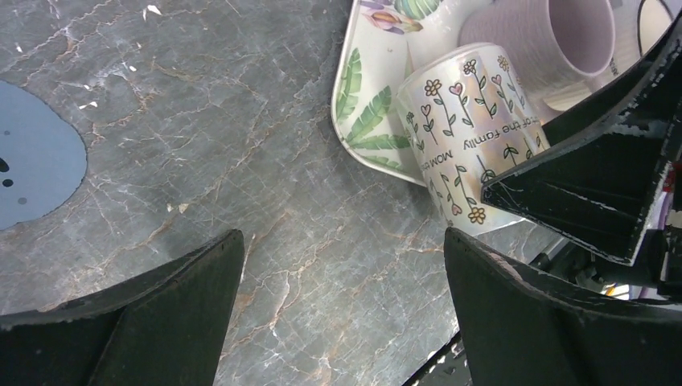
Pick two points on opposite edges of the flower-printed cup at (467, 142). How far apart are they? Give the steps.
Real span ≈ 8.1 cm
Edges: (418, 162), (536, 116)
Apparent span = sqrt((536 - 418)^2 + (162 - 116)^2) = 127 px
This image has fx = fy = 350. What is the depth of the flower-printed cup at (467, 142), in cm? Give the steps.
Distance = focal length * real span / apparent span = 350 * 8.1 / 127 = 22.3 cm
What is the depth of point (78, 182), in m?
0.197
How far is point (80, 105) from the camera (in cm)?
20.1
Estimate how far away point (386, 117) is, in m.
0.290
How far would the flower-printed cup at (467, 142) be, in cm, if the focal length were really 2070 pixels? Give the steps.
Distance = focal length * real span / apparent span = 2070 * 8.1 / 127 = 132.0 cm
